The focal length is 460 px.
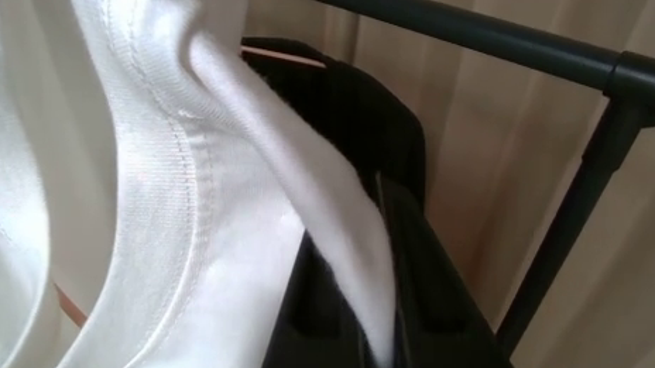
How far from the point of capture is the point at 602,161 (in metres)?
0.28

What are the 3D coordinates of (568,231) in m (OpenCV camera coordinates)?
(0.163, 0.033, 0.306)

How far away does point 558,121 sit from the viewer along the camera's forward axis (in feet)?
2.08

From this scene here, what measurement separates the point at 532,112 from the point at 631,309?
0.35 meters

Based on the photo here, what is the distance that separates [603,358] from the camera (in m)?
0.76

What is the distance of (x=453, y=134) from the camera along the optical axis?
74.6cm

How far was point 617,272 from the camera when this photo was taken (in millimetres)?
679

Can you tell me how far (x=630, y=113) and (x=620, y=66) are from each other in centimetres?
2.7

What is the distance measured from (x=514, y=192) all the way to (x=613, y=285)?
0.680 feet

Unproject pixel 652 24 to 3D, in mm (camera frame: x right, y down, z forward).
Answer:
(361, -177, 512)

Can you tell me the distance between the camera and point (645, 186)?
59.9cm

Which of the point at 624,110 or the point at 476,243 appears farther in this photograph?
the point at 476,243

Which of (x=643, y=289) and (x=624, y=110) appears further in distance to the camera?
(x=643, y=289)

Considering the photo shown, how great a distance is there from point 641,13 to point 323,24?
461mm

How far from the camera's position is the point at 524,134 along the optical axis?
67.4 centimetres

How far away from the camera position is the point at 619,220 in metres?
0.64

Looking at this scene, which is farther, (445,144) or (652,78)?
(445,144)

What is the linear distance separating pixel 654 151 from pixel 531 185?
16.7 centimetres

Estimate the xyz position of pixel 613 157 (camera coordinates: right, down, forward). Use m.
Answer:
(0.171, -0.016, 0.271)

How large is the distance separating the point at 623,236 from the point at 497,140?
0.738ft

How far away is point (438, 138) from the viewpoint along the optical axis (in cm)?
76.6
